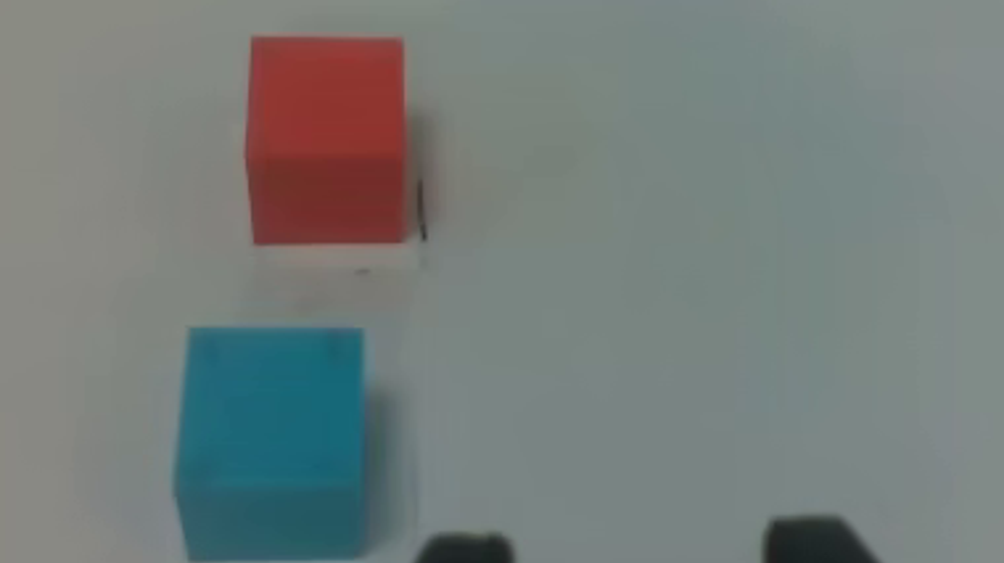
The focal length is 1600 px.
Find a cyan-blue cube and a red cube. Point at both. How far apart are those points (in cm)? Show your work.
Cyan-blue cube: pixel (268, 477), depth ≈ 35.3 cm
Red cube: pixel (328, 96), depth ≈ 41.6 cm
Difference across the image ≈ 8.8 cm
Depth difference = 41.6 − 35.3 = 6.3 cm
Distance = √(difference across the image² + depth difference²) = √(8.8² + 6.3²) = 10.8 cm
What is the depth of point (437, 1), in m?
0.50
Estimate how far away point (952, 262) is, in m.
0.46
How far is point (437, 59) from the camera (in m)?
0.48
